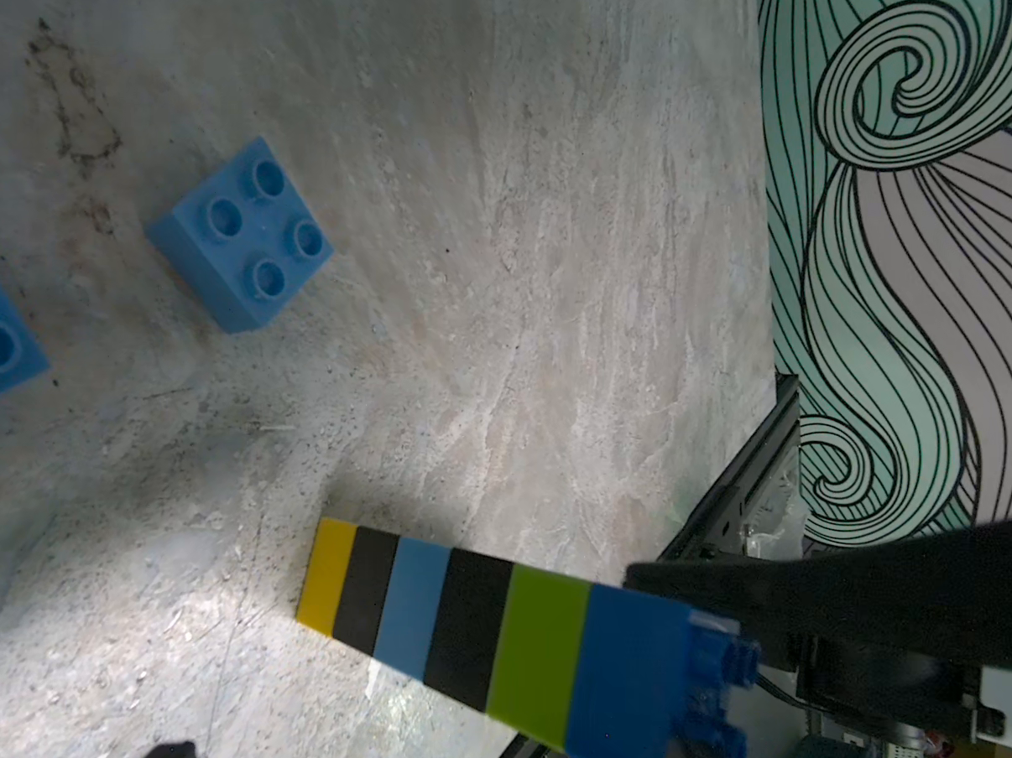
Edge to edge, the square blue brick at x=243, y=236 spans four centimetres.
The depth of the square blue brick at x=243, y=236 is fourteen centimetres.
